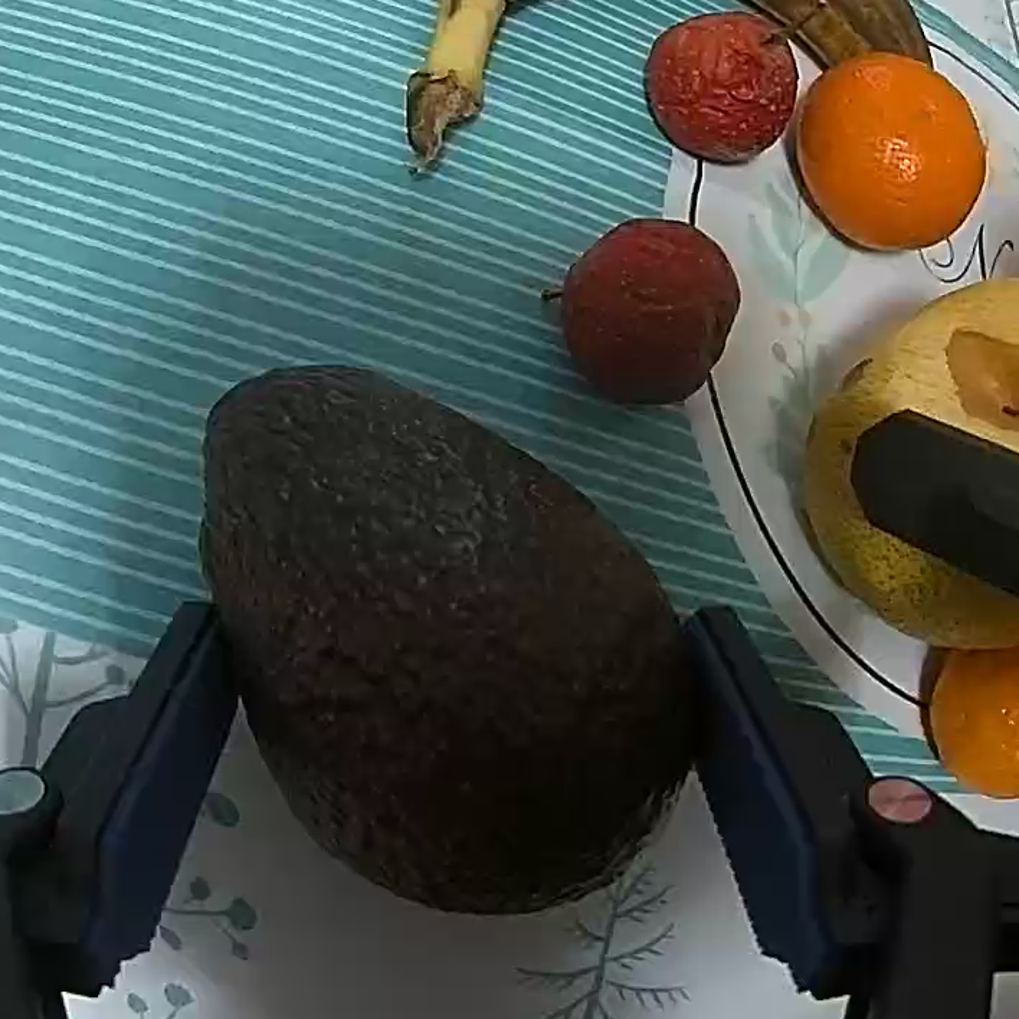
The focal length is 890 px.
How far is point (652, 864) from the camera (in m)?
0.142
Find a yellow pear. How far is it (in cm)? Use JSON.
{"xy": [1012, 361], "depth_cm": 12.8}
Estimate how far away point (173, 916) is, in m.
0.118
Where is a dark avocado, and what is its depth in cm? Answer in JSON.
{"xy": [461, 667], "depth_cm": 9.1}
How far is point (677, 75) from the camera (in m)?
0.167
